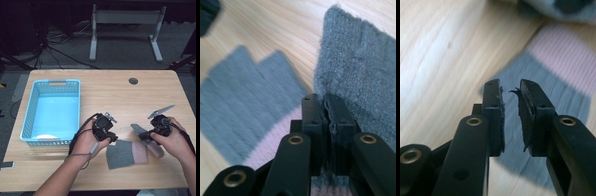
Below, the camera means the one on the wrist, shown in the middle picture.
Prompt: If you measured straight from the knitted grey sock near (369, 79) to point (265, 144) with a ruler, what would you get?
Response: Roughly 96 millimetres

Prompt: what is distance of the knitted grey sock near (369, 79) to the camera
Response: Roughly 140 millimetres

Prompt: Point (202, 59) from point (313, 168), distance?
Response: Roughly 192 millimetres

